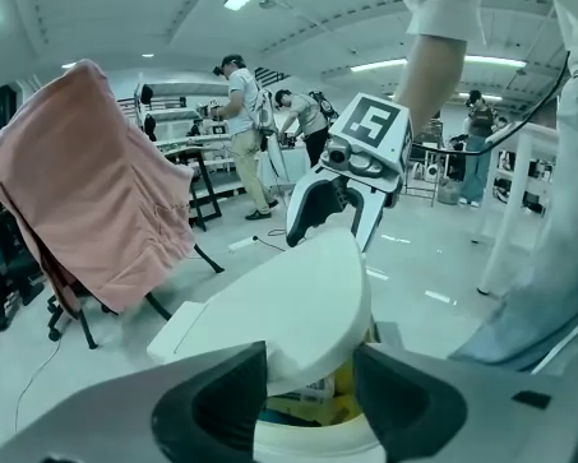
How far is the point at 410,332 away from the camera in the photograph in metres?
0.561

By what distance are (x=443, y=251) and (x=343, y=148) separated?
48.29 inches

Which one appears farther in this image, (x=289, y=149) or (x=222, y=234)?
(x=289, y=149)

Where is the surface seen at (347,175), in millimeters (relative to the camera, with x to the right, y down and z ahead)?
(70, -69, 223)

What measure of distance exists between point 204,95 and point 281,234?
313.3 cm

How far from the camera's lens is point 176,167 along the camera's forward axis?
68.2 cm

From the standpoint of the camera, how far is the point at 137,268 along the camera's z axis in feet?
1.578

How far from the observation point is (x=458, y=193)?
185.1cm

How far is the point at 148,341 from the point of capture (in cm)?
66.2

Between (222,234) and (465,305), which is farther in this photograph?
(222,234)

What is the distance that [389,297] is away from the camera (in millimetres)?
749

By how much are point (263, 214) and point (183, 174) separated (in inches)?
50.61

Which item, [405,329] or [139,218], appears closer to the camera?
[139,218]

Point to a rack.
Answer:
(93,199)

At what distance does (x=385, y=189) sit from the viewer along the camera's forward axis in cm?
19.8

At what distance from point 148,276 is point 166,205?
25.2 cm

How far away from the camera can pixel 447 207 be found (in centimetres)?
177.9

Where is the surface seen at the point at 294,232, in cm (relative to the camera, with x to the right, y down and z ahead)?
(0.7, 0.2, 25.3)
